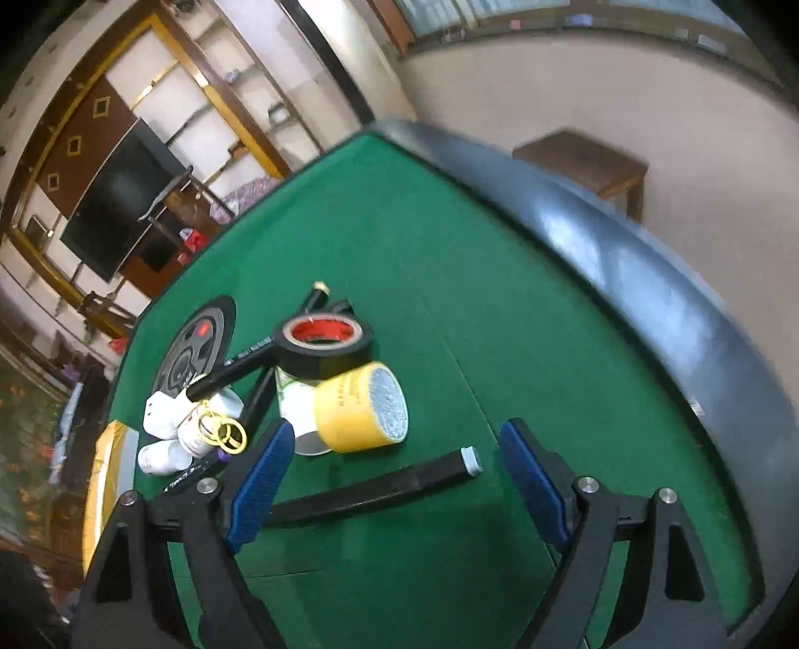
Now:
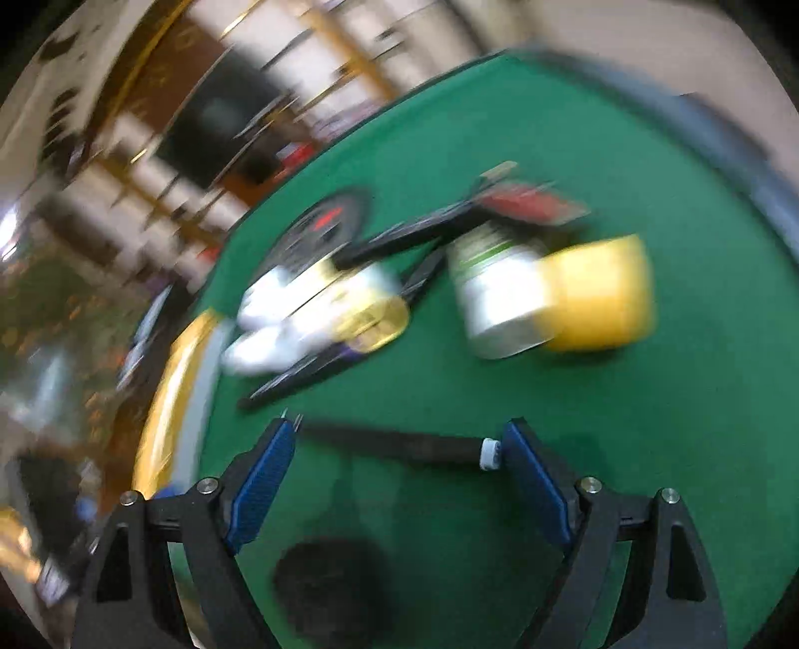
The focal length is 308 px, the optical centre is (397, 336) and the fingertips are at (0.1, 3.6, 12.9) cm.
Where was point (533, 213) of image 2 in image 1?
[318, 343]
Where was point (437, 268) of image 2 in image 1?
[266, 389]
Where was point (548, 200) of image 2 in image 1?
[337, 325]
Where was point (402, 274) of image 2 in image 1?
[243, 396]
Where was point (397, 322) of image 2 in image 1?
[239, 439]
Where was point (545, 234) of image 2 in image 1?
[319, 364]
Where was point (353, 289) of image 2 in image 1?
[211, 410]
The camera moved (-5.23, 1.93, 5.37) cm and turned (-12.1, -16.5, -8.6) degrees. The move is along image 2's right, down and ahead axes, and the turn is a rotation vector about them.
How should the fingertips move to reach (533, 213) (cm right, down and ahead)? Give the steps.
Same point in image 1: (318, 343)
Lens distortion: too large to triangulate
Estimated depth ~ 11.6 cm
Right of the camera ~ 5.9 cm
Down from the camera ~ -5.3 cm
From the fingertips = (right, down, depth) - fingertips = (5.9, -5.3, 11.6) - (0.1, 3.6, 12.9) = (5.8, -8.9, -1.3) cm
Between the fingers? no
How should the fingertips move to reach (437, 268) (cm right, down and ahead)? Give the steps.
Same point in image 1: (266, 389)
Lens distortion: too large to triangulate
Estimated depth ~ 18.2 cm
Right of the camera = (x - centre x) * depth / focal length = (437 - 397) * 18.2 / 308 = 2.4 cm
Down from the camera = (y - centre y) * depth / focal length = (268 - 336) * 18.2 / 308 = -4.0 cm
From the fingertips = (right, down, depth) - fingertips = (2.4, -4.0, 18.2) - (0.1, 3.6, 12.9) = (2.3, -7.6, 5.3) cm
Between the fingers? no
